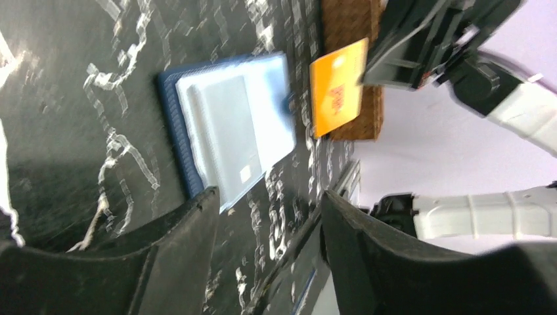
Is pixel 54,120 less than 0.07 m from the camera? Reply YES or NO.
NO.
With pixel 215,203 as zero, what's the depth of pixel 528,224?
Roughly 0.27 m farther from the camera.
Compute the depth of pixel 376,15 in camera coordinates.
Estimated at 0.41 m.
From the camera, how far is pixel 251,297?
About 0.27 m from the camera.
